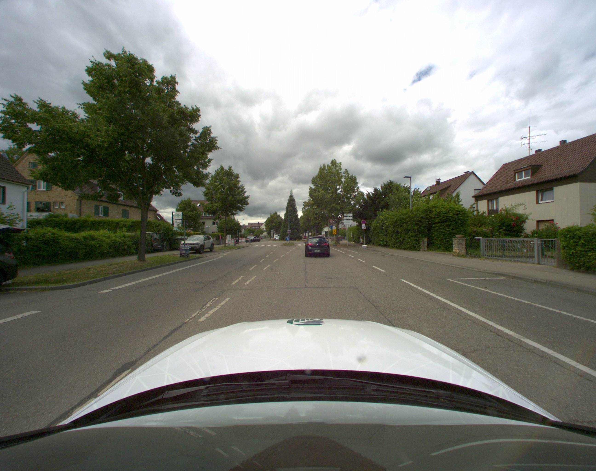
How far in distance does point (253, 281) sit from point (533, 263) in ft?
40.2

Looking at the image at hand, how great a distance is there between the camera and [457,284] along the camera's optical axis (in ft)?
21.7

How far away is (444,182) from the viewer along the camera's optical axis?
40.4 meters

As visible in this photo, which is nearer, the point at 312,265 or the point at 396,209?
the point at 312,265

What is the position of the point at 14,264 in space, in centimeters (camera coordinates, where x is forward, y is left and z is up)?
(696, 897, -94)

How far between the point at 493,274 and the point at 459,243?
588 cm

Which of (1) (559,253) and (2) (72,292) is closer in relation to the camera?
(2) (72,292)

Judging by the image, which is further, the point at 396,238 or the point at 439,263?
the point at 396,238

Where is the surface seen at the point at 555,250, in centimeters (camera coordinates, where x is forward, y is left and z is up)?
(819, -929, -58)

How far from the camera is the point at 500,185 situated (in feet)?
84.6

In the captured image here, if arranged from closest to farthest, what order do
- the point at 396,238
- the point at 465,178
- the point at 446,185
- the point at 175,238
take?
the point at 396,238, the point at 175,238, the point at 465,178, the point at 446,185

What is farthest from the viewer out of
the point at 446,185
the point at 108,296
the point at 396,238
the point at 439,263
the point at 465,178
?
the point at 446,185

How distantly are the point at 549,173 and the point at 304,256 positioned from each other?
25014mm

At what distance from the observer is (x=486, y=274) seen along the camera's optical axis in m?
8.04

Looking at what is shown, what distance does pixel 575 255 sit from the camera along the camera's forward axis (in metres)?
7.40

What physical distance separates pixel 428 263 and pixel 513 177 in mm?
23869

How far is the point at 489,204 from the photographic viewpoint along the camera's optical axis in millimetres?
26529

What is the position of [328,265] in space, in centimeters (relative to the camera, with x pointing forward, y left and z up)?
(1096, -131, -154)

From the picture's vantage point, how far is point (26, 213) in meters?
19.6

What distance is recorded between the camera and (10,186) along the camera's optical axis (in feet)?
60.7

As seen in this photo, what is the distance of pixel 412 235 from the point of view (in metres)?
18.0

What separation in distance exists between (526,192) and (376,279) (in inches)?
1007

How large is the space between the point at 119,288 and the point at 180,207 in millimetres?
56398
